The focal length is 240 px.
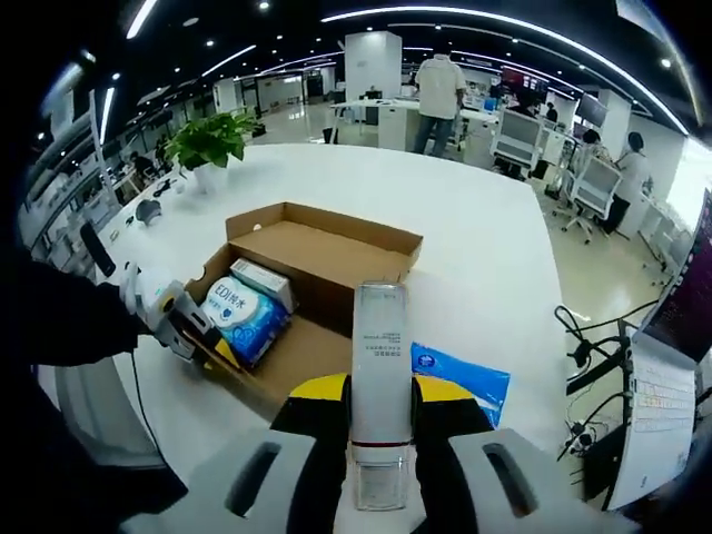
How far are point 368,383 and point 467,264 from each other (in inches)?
15.28

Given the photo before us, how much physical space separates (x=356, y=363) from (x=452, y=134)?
3.05 metres

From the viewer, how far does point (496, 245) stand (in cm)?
47.4

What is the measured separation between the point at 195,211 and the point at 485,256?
0.89 metres

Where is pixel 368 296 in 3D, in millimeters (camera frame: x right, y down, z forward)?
(-3, 12, 117)

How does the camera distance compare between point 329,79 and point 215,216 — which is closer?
point 215,216

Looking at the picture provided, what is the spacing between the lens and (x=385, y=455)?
8.2 centimetres

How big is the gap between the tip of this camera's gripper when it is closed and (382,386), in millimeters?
32

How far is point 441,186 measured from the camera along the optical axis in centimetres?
66.7

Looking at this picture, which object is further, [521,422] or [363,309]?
[521,422]

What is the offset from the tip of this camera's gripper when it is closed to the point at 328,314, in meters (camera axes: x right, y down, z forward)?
(-0.078, 0.006, 0.209)

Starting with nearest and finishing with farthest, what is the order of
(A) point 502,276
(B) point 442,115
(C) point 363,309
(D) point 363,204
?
(C) point 363,309
(A) point 502,276
(D) point 363,204
(B) point 442,115

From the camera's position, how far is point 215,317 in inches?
10.78

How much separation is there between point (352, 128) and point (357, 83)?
162.5cm

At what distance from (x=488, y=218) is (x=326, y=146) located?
83.2cm

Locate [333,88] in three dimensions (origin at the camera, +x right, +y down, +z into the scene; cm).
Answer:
(-110.1, -493.9, 478.4)

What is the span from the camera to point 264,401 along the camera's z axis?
0.837 ft

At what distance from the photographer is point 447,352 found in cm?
30.9

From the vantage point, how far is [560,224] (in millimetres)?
2033

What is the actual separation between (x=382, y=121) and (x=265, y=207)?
3017 mm

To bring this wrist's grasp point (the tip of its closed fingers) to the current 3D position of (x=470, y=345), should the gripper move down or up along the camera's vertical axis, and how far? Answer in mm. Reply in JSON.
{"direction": "down", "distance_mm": 52}

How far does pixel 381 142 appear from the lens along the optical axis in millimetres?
2951

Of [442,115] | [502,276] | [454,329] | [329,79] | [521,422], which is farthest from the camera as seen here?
[329,79]

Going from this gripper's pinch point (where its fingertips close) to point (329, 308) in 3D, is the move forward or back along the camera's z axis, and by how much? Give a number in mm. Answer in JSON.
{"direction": "forward", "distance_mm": 198}

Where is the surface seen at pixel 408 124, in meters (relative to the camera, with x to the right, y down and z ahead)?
(0.449, -1.935, 2.590)

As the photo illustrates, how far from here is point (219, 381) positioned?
0.27 m

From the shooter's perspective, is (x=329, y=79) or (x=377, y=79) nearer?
(x=377, y=79)
